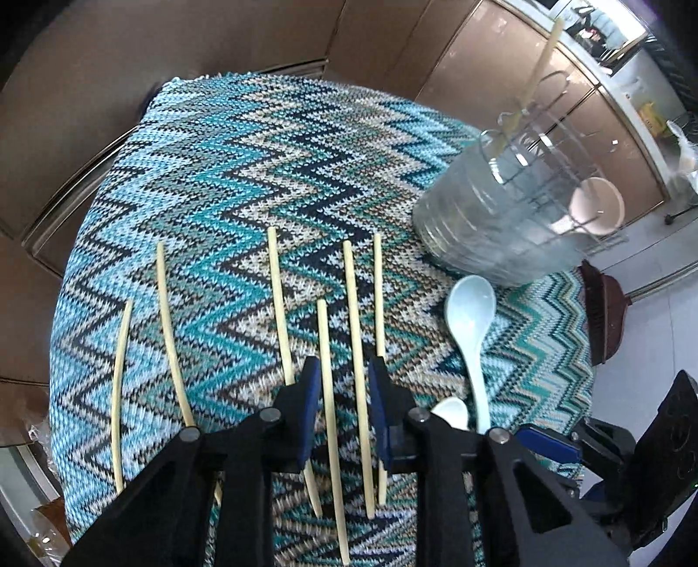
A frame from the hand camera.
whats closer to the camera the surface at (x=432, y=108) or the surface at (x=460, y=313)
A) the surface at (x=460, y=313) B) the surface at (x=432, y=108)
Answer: A) the surface at (x=460, y=313)
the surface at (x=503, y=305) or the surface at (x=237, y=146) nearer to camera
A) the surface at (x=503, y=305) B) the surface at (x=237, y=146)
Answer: B) the surface at (x=237, y=146)
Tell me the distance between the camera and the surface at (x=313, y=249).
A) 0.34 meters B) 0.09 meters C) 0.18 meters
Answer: C) 0.18 meters
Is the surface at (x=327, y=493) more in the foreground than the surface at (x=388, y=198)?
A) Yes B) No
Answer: A) Yes
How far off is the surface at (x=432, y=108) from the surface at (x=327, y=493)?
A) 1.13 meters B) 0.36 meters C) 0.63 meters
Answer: A) 1.13 meters
